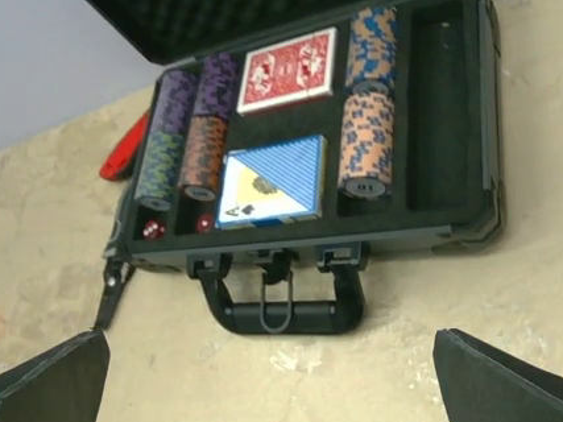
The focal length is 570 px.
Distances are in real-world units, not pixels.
The Euclidean distance from point x=239, y=216 to point x=179, y=365 measures 0.153 m.
The Euclidean distance from point x=524, y=289 to point x=381, y=186 measures 0.116 m.
The Euclidean distance from point x=172, y=261 to point x=166, y=131 measures 0.123 m.
From the viewpoint of this photo, point x=381, y=186 is 0.406 m away.
In camera coordinates, point x=144, y=24 has a depth of 0.545 m.
